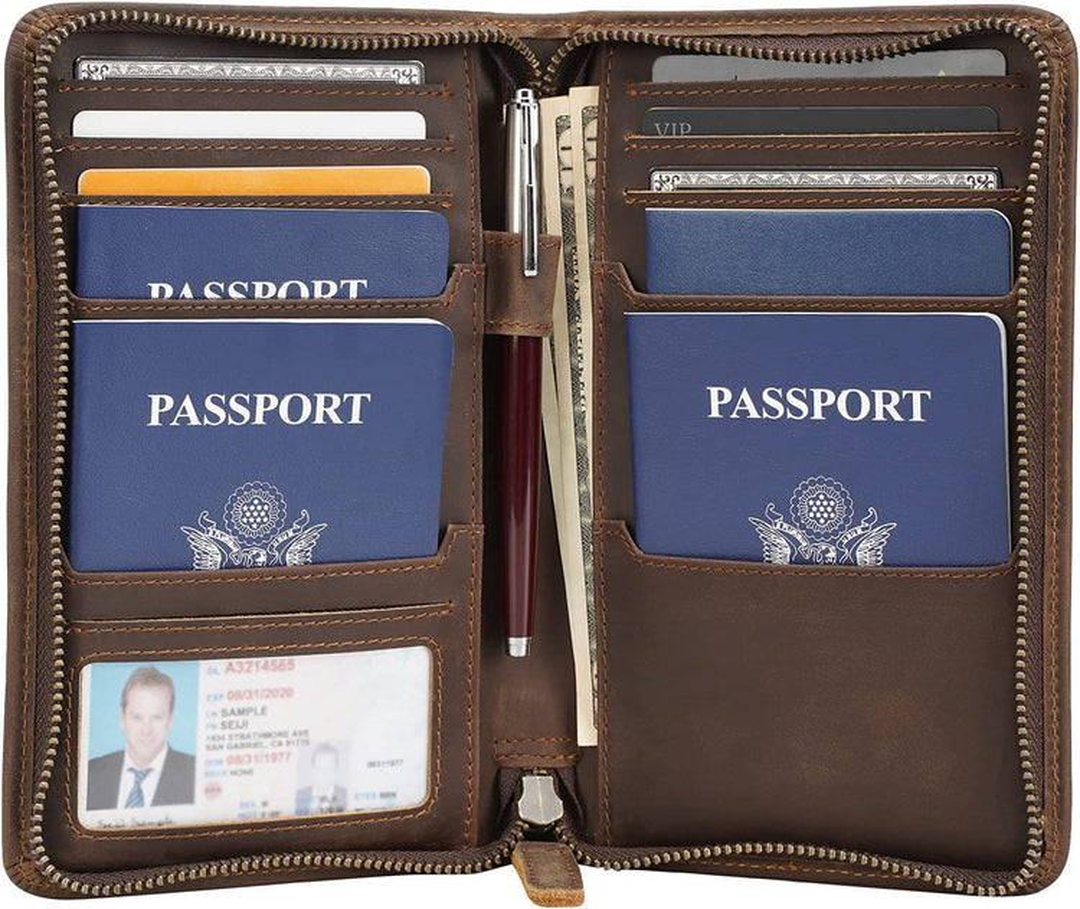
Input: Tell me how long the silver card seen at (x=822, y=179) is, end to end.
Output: approximately 3 inches
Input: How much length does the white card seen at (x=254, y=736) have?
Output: approximately 3 inches
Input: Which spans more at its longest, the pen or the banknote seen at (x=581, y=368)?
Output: the banknote
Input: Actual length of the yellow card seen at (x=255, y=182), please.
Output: approximately 3 inches
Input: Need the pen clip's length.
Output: approximately 2 inches
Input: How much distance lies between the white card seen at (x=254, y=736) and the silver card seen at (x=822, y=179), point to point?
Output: approximately 7 inches
